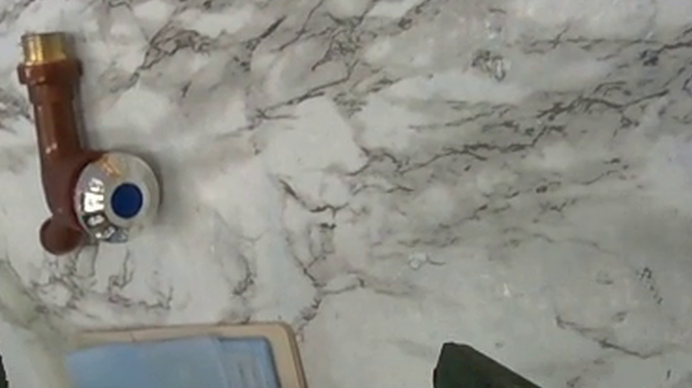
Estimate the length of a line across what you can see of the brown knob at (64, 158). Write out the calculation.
True size ≈ 10.0 cm
Edge pixels: (48, 33), (76, 245)
Apparent size = √((76 − 48)² + (245 − 33)²) = 214 px
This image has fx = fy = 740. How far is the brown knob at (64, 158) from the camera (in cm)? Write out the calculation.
Distance = focal length × true size ÷ apparent size = 740 × 10.0 ÷ 214 = 34.6 cm
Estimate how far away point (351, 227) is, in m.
0.27
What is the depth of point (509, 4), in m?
0.21
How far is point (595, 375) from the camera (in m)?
0.22
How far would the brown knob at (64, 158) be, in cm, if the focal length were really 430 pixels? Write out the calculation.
Distance = focal length × true size ÷ apparent size = 430 × 10.0 ÷ 214 = 20.1 cm
